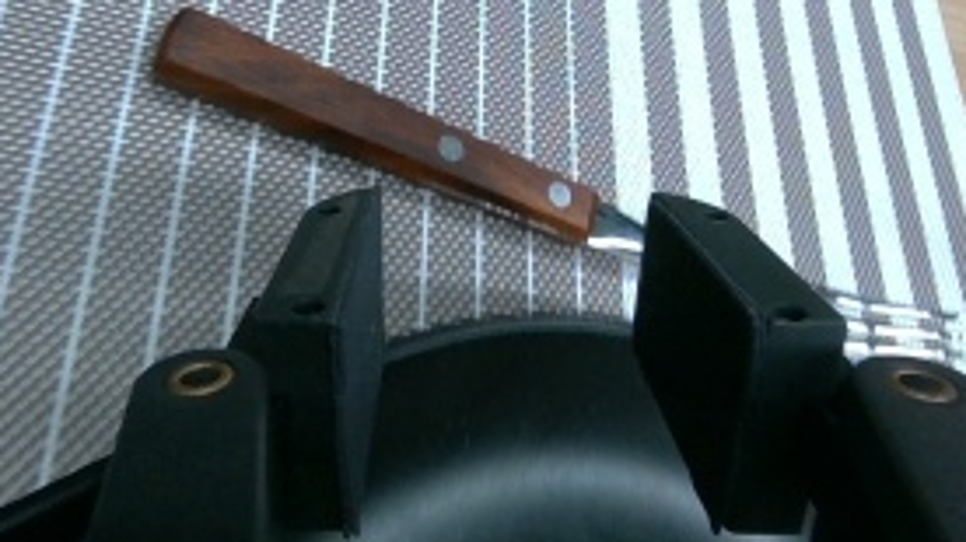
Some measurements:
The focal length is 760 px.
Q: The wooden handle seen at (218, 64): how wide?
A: 15 millimetres.
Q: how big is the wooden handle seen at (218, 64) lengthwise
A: 97 millimetres.
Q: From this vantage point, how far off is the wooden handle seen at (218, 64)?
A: 150 millimetres.
